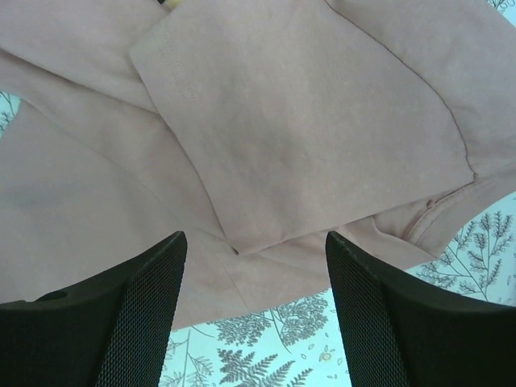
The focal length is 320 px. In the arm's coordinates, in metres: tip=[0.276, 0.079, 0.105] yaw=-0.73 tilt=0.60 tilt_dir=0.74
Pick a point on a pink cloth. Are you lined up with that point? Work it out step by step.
Pink cloth: at (253, 126)
Going straight down, the gripper lands at: (248, 188)
Error right in the picture ≈ 0.004 m
Error up in the picture ≈ 0.045 m
Picture right, in the arm's axes = (cos(yaw), sin(yaw)) = (cos(-0.73), sin(-0.73)) = (0.745, -0.667)
Picture up, in the arm's axes = (-sin(yaw), cos(yaw)) = (0.667, 0.745)
Move = error right * picture right + error up * picture up = 0.004 * (0.745, -0.667) + 0.045 * (0.667, 0.745) = (0.033, 0.031) m
New position = tip + move = (0.276, 0.079) + (0.033, 0.031) = (0.309, 0.110) m
Length of the move = sqrt(0.033^2 + 0.031^2) = 0.045 m
Lined up (within 0.02 m)? 0.045 >= 0.02, so no
